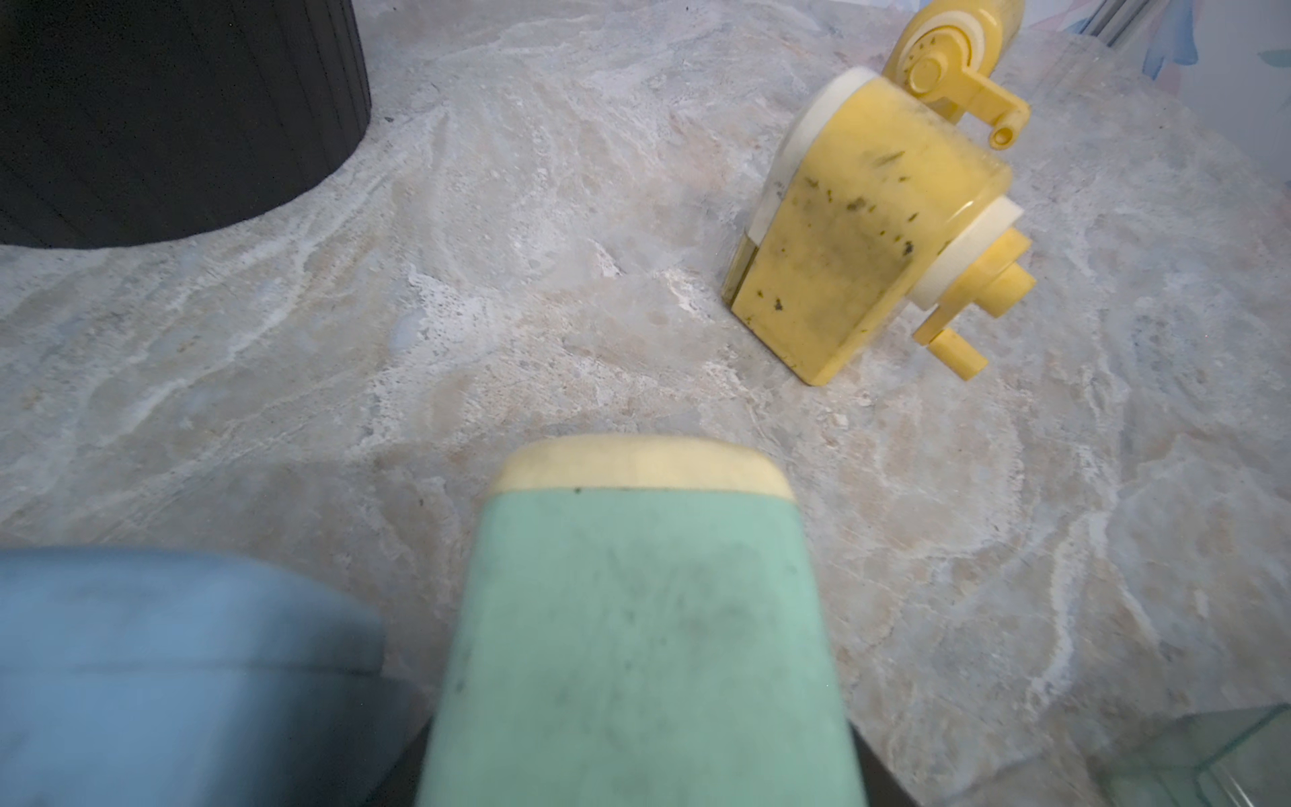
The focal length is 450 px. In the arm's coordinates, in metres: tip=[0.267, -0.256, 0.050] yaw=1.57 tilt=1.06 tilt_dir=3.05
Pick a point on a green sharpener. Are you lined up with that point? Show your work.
Green sharpener: at (629, 629)
Going straight down, the gripper lands at: (636, 665)
Offset right in the image: about -0.008 m
Offset up in the image: about 0.000 m
Image right, in the arm's axes = (cos(yaw), sin(yaw)) = (cos(1.57), sin(1.57)) = (0.001, 1.000)
Image up, in the arm's axes = (-sin(yaw), cos(yaw)) = (-1.000, 0.001)
Move = offset right * image right + offset up * image up = -0.008 * (0.001, 1.000) + 0.000 * (-1.000, 0.001) = (0.000, -0.008) m
New position = tip + move = (0.267, -0.256) + (0.000, -0.008) = (0.267, -0.264) m
Length of the move = sqrt(0.000^2 + (-0.008)^2) = 0.008 m
Lined up (within 0.02 m)? 0.008 < 0.02, so yes
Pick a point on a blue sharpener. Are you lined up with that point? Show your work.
Blue sharpener: at (175, 664)
Going straight down, the gripper lands at: (636, 665)
Offset right in the image: about -0.062 m
Offset up in the image: about -0.004 m
Image right, in the arm's axes = (cos(yaw), sin(yaw)) = (cos(1.57), sin(1.57)) = (0.001, 1.000)
Image up, in the arm's axes = (-sin(yaw), cos(yaw)) = (-1.000, 0.001)
Move = offset right * image right + offset up * image up = -0.062 * (0.001, 1.000) + (-0.004) * (-1.000, 0.001) = (0.004, -0.062) m
New position = tip + move = (0.267, -0.256) + (0.004, -0.062) = (0.271, -0.318) m
Length of the move = sqrt(0.004^2 + (-0.062)^2) = 0.062 m
Lined up (within 0.02 m)? 0.062 >= 0.02, so no
